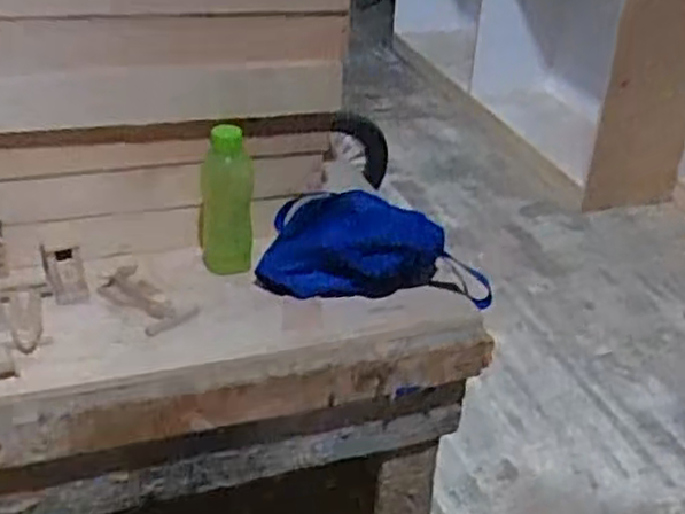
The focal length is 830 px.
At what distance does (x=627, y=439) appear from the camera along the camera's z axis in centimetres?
200.4

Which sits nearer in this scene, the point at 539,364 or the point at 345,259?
the point at 345,259

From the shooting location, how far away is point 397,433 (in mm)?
1189

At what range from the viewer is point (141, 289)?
1.11m

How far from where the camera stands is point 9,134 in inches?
43.07

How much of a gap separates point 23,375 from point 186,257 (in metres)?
0.31

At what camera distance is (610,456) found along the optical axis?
1.95 meters

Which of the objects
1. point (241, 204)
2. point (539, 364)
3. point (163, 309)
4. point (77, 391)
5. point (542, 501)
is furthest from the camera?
point (539, 364)

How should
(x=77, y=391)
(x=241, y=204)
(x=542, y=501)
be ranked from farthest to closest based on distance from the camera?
(x=542, y=501)
(x=241, y=204)
(x=77, y=391)

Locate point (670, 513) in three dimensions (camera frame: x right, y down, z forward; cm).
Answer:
(72.0, 56.3, 179.6)

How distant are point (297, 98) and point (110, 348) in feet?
1.56

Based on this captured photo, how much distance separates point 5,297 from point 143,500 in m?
0.32

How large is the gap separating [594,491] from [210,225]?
116.4cm

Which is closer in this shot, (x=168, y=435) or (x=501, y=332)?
(x=168, y=435)

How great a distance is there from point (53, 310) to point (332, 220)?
38.6 cm

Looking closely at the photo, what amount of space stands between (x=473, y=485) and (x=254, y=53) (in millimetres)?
1134

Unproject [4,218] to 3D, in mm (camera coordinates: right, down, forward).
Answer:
(-459, -52, 1148)

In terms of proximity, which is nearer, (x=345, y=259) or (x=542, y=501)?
(x=345, y=259)

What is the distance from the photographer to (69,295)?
110.7 centimetres

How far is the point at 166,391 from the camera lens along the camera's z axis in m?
0.98

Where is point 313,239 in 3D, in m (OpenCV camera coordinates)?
(-0.039, -0.024, 1.145)

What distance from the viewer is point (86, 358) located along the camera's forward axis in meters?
1.02

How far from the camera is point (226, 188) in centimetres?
118.5
